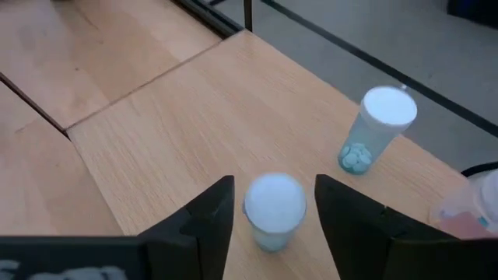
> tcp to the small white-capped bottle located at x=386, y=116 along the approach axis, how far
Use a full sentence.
The forward offset of the small white-capped bottle located at x=386, y=116 from the gripper's fingertips along the gripper's axis is 2.5 centimeters.
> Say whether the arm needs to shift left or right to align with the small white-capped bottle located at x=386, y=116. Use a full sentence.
To bring the tool in line with the small white-capped bottle located at x=386, y=116, nudge it right.
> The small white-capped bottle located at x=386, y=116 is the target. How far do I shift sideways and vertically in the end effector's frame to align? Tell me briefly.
Go 5.6 centimeters right and 2.4 centimeters up.
